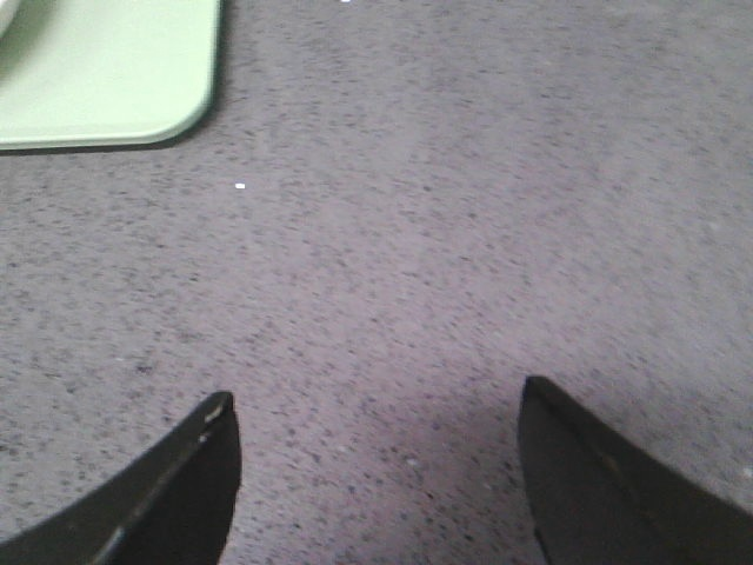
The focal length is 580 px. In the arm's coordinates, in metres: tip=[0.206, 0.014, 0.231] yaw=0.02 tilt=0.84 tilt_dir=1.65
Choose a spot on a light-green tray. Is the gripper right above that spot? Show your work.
Light-green tray: at (98, 71)
Spot straight below the gripper: (408, 498)
Gap right in the picture ≈ -0.164 m
Gap up in the picture ≈ 0.228 m
Picture right, in the arm's axes = (cos(yaw), sin(yaw)) = (cos(0.02), sin(0.02)) = (1.000, 0.020)
Picture up, in the arm's axes = (-sin(yaw), cos(yaw)) = (-0.020, 1.000)
Move = gap right · picture right + gap up · picture up = -0.164 · (1.000, 0.020) + 0.228 · (-0.020, 1.000) = (-0.169, 0.225) m
Goal = tip + move = (0.206, 0.014) + (-0.169, 0.225) = (0.037, 0.239) m
Distance to move = √((-0.169)² + 0.225²) = 0.281 m
Lined up (within 0.02 m)? 0.281 ≥ 0.02, so no
